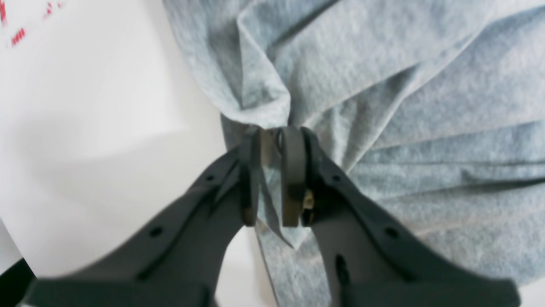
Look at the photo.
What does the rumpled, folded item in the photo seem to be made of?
It seems to be made of soft grey fabric.
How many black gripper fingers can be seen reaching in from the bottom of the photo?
There are two gripper fingers.
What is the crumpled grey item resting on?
A plain white surface.
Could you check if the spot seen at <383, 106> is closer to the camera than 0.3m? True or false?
True
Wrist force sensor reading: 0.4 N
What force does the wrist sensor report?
0.4 N
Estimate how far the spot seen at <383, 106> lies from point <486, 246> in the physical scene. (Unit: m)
0.12m
